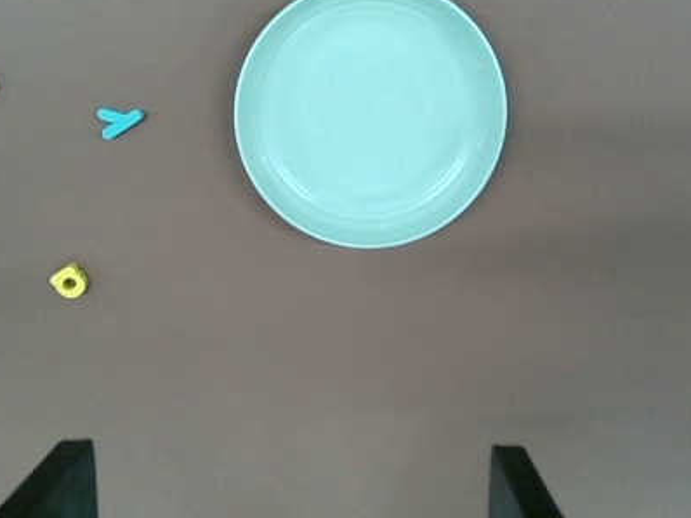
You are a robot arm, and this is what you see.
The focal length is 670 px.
Is the green plate @ 372,112 at a distance of less than 900 millimetres from the tips of the gripper fingers? Return a boolean.
true
